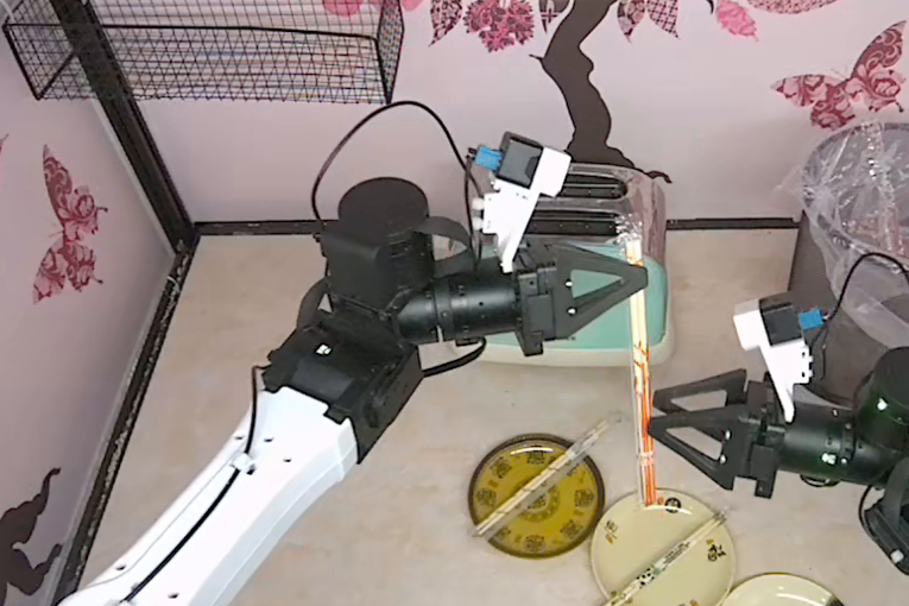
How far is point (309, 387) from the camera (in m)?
0.54
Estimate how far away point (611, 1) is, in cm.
103.1
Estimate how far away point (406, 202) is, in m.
0.55
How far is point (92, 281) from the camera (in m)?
1.05
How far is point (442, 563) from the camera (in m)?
0.93
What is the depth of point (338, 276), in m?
0.55
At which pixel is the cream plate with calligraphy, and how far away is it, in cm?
(648, 529), 92.6 cm
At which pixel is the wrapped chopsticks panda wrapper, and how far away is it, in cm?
(708, 526), 92.4 cm
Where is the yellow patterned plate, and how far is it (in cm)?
(563, 512), 95.3 cm
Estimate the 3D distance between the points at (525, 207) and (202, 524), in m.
0.28
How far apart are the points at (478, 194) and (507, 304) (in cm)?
8.0
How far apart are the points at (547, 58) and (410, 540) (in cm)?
60.4
